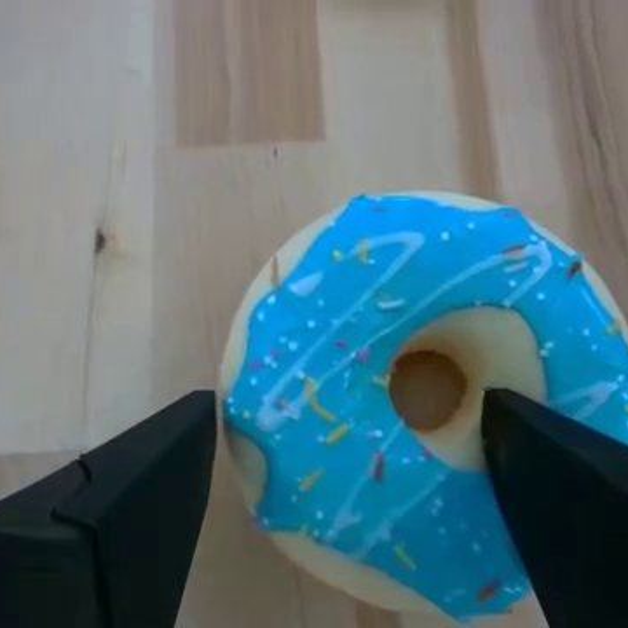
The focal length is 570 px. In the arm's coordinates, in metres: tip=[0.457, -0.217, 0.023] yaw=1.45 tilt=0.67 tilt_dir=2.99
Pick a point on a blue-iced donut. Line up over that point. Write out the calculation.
Blue-iced donut: pixel (416, 259)
Spot straight below the gripper: (354, 417)
Gap right in the picture: about 0.012 m
Gap up in the picture: about 0.030 m
Picture right, in the arm's axes = (cos(yaw), sin(yaw)) = (cos(1.45), sin(1.45)) = (0.121, 0.993)
Picture up, in the arm's axes = (-sin(yaw), cos(yaw)) = (-0.993, 0.121)
Move = gap right * picture right + gap up * picture up = 0.012 * (0.121, 0.993) + 0.030 * (-0.993, 0.121) = (-0.028, 0.016) m
Target = tip + move = (0.457, -0.217) + (-0.028, 0.016) = (0.429, -0.201) m
Length of the move = sqrt((-0.028)^2 + 0.016^2) = 0.032 m
Lined up before the move (within 0.02 m)? 0.032 >= 0.02, so no
